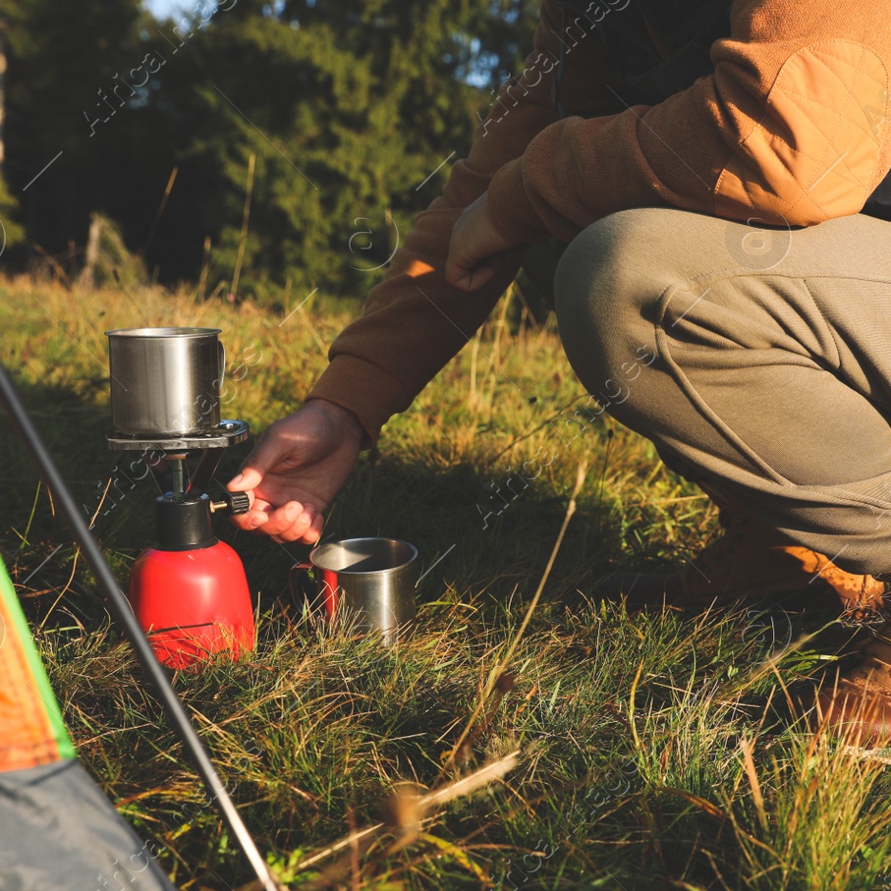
From where this photo was taken, how far away is the metal cup at (x=361, y=584)?
A. 70.1 in B. 108.2 in C. 45.5 in
-> C
teleop here, will the metal cup at (x=361, y=584) fit between the pads at 2 in open?
A. No B. Yes
-> A
Okay, the metal pot at (x=165, y=381) versus the hiking boot at (x=742, y=570): which one's closer to the camera?
A. the hiking boot B. the metal pot
-> B
How much is the width of the hiking boot at (x=742, y=570)?
A. 7.2 in B. 3.7 in
-> B
I'm wondering how far the red gas canister at (x=193, y=586) is from the metal pot at (x=165, y=381).
A. 10.4 in B. 7.3 in
-> B
How long is the red gas canister at (x=193, y=586) in actual size?
A. 6.0 in B. 1.5 in C. 3.8 in D. 2.4 in
-> A
